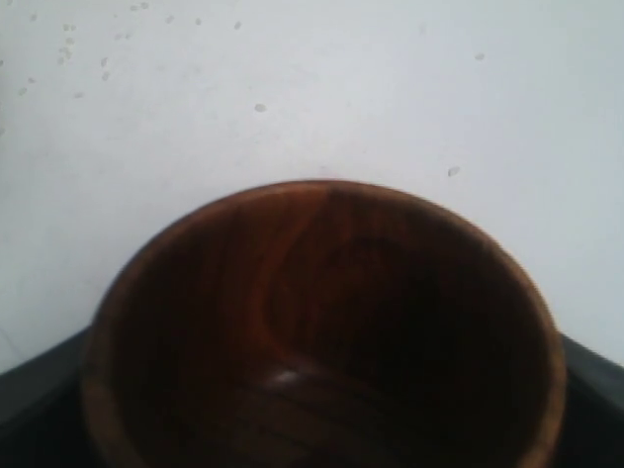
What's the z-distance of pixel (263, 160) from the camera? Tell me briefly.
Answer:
Pixel (263, 160) has a depth from the camera of 18.0 centimetres.
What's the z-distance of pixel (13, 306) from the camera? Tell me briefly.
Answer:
Pixel (13, 306) has a depth from the camera of 16.8 centimetres.
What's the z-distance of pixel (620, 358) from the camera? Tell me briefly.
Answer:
Pixel (620, 358) has a depth from the camera of 13.8 centimetres.
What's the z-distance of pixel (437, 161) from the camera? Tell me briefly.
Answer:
Pixel (437, 161) has a depth from the camera of 17.1 centimetres.
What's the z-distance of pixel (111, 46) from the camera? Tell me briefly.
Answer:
Pixel (111, 46) has a depth from the camera of 21.3 centimetres.
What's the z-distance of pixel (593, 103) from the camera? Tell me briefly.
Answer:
Pixel (593, 103) has a depth from the camera of 17.2 centimetres.
